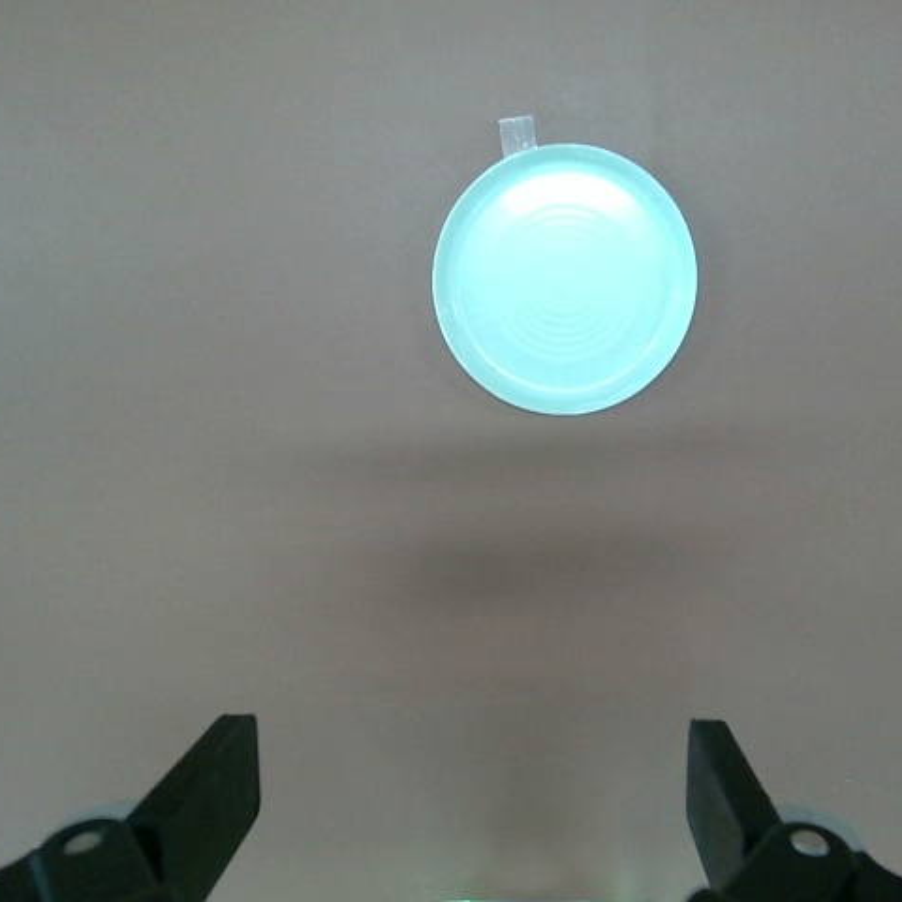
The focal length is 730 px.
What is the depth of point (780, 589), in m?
0.57
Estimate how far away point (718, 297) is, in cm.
51.8
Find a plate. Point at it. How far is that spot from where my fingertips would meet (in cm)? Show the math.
Where the fingertips would meet: at (475, 734), depth ≈ 16.4 cm
Plate: at (562, 271), depth ≈ 51.4 cm
Ahead = object depth - fingertip depth = 51.4 - 16.4 = 35.0 cm
Right of the fingertips ≈ 4.0 cm
Down from the fingertips ≈ -19.5 cm
Distance = sqrt(ahead^2 + right^2 + down^2) = sqrt(35.0^2 + 4.0^2 + (-19.5)^2) = 40.3 cm
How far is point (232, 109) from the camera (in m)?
0.49
